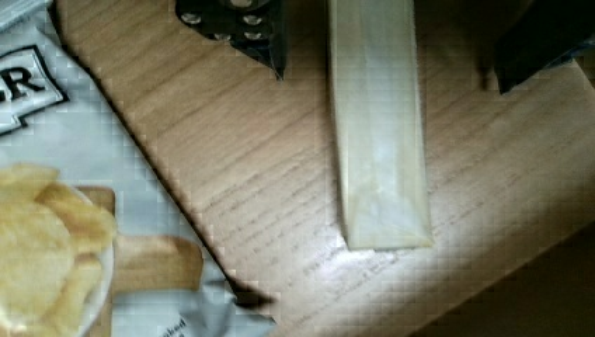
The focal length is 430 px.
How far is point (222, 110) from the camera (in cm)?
19.0
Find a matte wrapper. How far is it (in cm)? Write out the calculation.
Position in the image: (379, 127)
Edges: (334, 127), (421, 120)
Span in pixels = √((421 − 334)² + (127 − 120)²) = 87 px
Physical span ≈ 3.1 cm
Distance = focal length × physical span / span in pixels = 430 × 3.1 / 87 = 15.3 cm
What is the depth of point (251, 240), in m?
0.19
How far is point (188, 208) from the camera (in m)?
0.19
